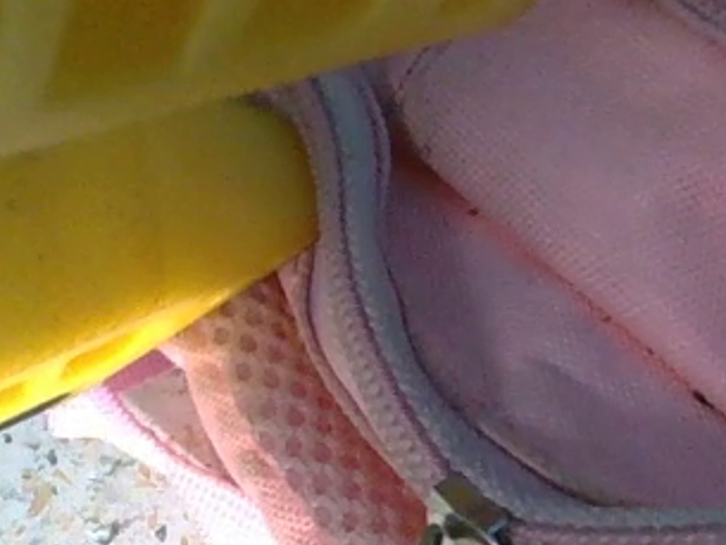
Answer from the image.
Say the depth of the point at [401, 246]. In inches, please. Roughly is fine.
4 inches
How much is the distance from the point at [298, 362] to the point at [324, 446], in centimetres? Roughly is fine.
1 centimetre
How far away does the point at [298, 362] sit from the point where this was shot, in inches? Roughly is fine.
4 inches
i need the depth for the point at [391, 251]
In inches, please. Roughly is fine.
4 inches
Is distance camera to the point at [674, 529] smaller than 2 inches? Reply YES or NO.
NO
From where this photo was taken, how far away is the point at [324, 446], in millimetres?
111 millimetres
